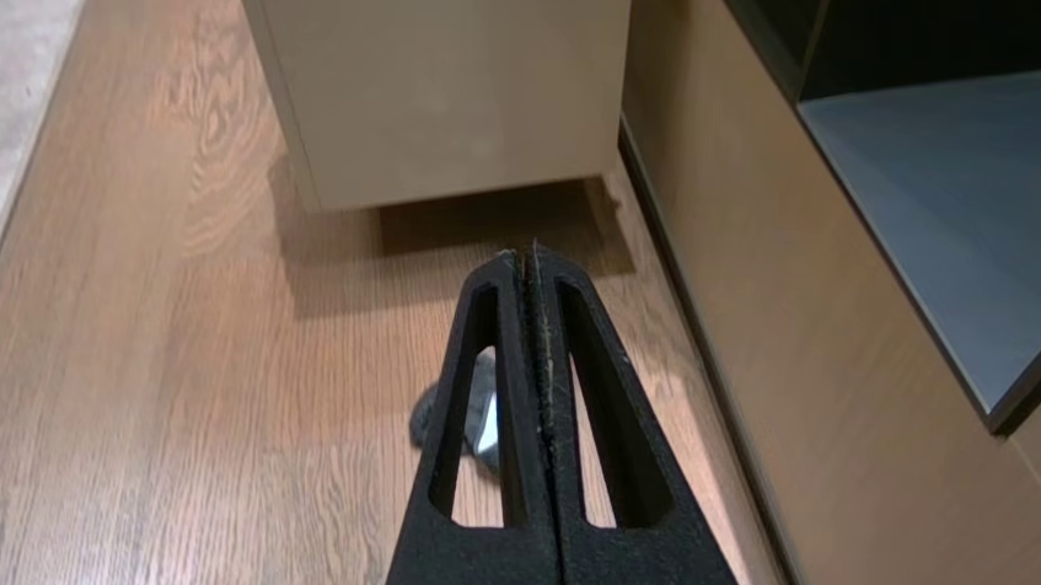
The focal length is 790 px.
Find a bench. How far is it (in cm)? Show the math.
Position in the image: (434, 73)
Edges: (261, 60), (630, 9)
Size in pixels = sqrt((630 - 261)^2 + (60 - 9)^2) = 373 px
Physical size ≈ 37.0 cm
Depth = focal length * physical size / size in pixels = 790 * 37.0 / 373 = 78.4 cm
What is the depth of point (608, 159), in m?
0.932
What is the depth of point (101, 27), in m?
1.445
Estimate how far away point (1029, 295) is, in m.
0.464
